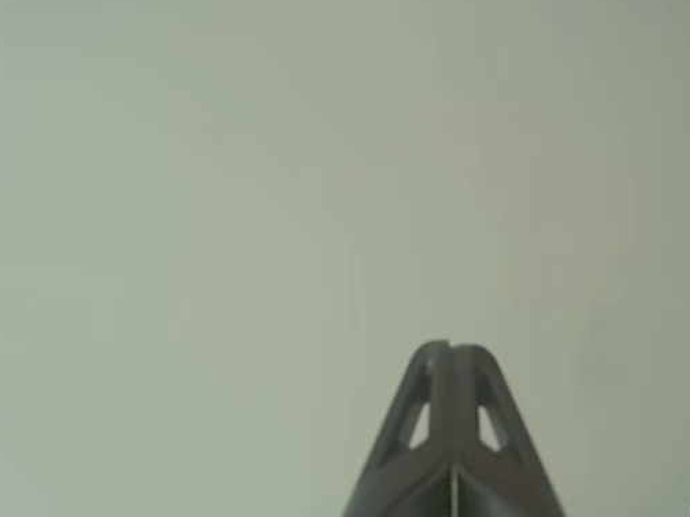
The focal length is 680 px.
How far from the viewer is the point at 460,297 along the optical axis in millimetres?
700

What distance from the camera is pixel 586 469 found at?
0.79 m

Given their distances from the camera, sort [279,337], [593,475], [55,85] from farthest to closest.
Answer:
[593,475] → [279,337] → [55,85]

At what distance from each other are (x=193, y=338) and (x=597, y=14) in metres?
0.50

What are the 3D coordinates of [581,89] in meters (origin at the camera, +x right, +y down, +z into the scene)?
(0.217, -0.155, 0.609)

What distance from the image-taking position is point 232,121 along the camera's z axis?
0.63m

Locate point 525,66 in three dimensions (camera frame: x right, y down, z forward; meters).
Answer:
(0.163, -0.173, 0.604)

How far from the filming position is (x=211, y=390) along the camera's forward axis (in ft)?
2.45

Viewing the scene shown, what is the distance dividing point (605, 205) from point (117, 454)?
600mm

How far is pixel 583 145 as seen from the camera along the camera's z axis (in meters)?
0.63

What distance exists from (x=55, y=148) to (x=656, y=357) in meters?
0.65

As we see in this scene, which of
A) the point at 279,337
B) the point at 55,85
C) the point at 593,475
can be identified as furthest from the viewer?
the point at 593,475

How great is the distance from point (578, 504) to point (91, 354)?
1.990 ft

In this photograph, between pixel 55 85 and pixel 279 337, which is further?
pixel 279 337

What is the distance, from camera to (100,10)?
23.63 inches

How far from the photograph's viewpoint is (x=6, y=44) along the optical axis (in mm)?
612

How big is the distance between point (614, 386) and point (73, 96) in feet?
2.06

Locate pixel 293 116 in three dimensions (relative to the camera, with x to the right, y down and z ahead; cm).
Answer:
(-4.5, -12.7, 63.2)

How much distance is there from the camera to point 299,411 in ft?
2.49

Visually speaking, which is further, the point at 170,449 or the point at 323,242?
the point at 170,449

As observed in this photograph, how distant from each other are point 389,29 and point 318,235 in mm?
205

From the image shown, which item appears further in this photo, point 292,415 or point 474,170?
point 292,415

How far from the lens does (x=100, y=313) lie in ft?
2.33
